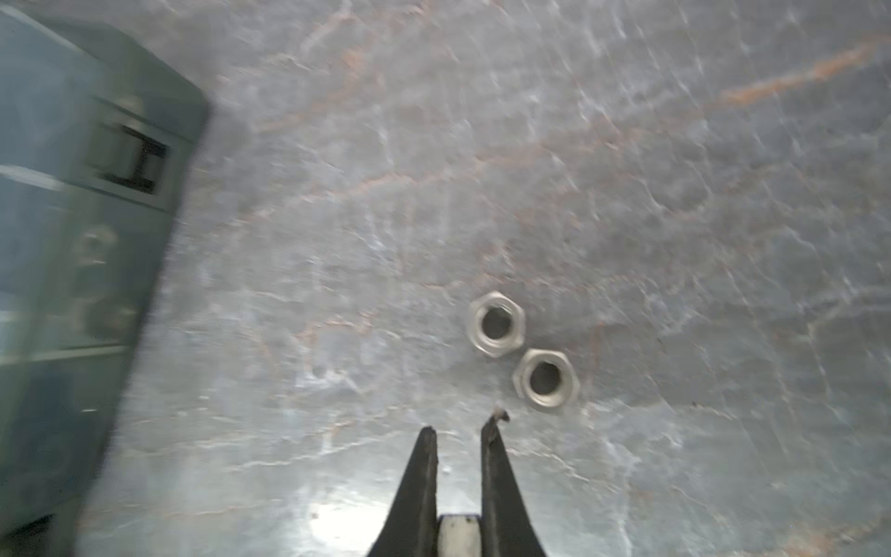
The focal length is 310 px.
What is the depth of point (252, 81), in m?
0.20
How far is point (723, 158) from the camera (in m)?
0.14
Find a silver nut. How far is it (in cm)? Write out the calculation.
Location: (496, 318)
Opposite edges: (469, 337), (523, 310)
Apparent span = sqrt((523 - 469)^2 + (337 - 310)^2) = 60 px
Physical span: about 2.8 cm
Depth = focal length * physical span / apparent span = 310 * 2.8 / 60 = 14.5 cm
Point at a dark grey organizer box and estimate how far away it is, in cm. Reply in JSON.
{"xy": [103, 117], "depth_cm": 15.6}
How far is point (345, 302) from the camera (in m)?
0.17
